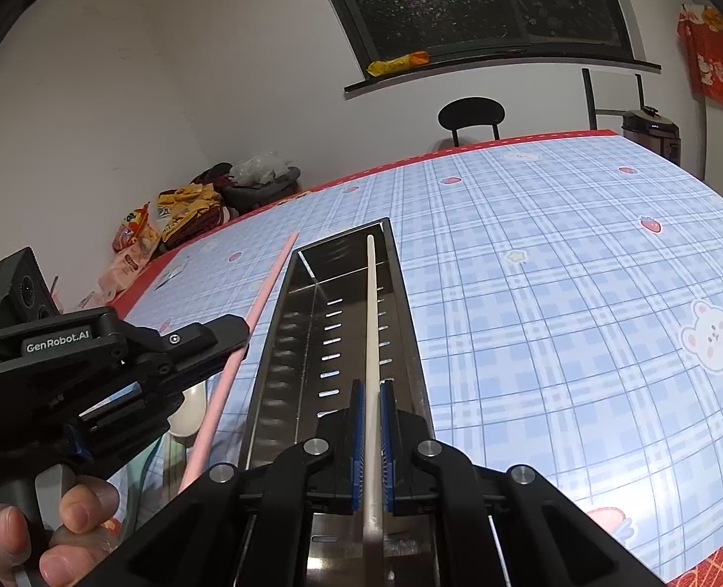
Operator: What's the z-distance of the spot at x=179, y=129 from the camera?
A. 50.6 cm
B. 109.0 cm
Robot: B
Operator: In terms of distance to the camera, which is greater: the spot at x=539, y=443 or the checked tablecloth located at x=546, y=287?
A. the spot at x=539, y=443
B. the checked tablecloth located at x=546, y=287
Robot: B
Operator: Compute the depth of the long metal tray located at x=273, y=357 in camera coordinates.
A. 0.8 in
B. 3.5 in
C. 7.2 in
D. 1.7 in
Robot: C
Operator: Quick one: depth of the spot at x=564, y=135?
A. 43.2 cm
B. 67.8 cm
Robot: A
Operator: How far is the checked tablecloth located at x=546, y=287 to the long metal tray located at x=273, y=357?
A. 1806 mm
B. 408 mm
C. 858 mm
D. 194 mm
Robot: D
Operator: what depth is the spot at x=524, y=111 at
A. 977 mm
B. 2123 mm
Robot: A
